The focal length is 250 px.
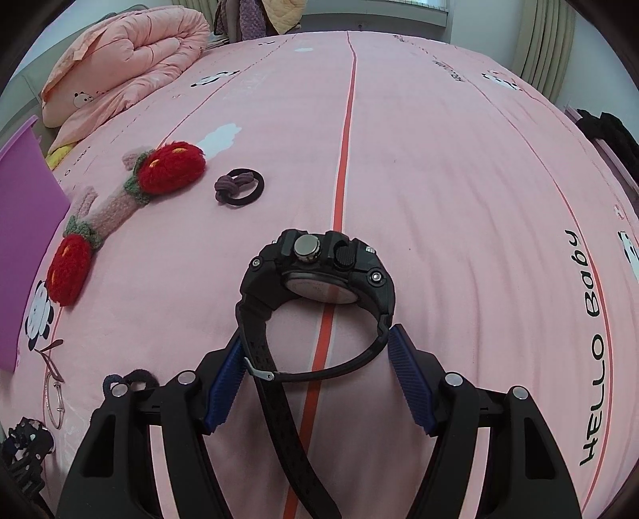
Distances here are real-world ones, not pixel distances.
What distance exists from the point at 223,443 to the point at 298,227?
13.3 centimetres

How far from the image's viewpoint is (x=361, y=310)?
0.122 m

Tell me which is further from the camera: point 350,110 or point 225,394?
point 350,110

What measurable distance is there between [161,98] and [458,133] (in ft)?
2.256

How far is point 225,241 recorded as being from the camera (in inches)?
6.04

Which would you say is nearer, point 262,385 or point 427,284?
point 262,385

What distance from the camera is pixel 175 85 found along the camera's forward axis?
48.0cm

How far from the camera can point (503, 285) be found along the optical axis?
0.121 metres

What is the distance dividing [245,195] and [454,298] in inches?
6.21

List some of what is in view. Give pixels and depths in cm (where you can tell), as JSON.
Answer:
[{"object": "pink bedsheet", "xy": [459, 179], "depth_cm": 16.9}, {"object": "purple hair tie", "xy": [240, 187]}, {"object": "folded quilt", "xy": [120, 75]}]

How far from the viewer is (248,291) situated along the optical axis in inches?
4.11

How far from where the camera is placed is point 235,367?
3.56 inches

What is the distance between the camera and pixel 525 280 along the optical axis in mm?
121

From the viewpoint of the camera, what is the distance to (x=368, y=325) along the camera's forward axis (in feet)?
0.389

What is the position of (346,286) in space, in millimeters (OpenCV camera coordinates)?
(10, 6, 95)

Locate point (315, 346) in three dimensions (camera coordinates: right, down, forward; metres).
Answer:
(-0.003, 0.036, 0.115)

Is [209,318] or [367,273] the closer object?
[367,273]

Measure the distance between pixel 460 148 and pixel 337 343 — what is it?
0.718ft
